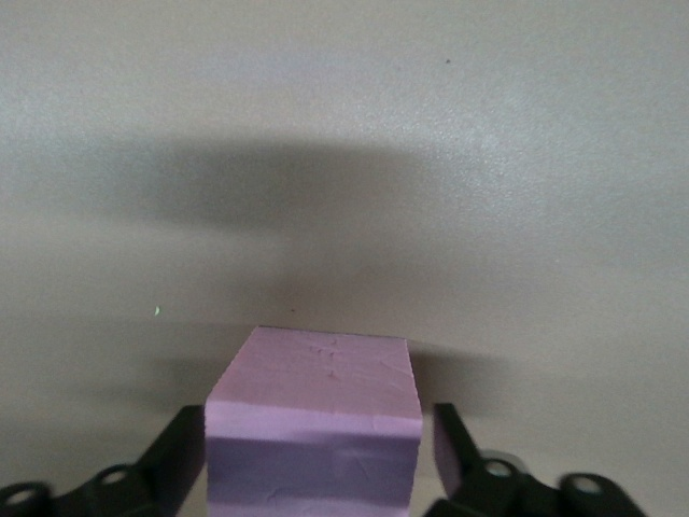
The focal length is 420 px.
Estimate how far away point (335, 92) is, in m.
0.152
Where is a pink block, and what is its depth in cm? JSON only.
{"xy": [314, 411], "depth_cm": 11.8}
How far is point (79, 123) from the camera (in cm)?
16.1
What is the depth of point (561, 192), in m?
0.154
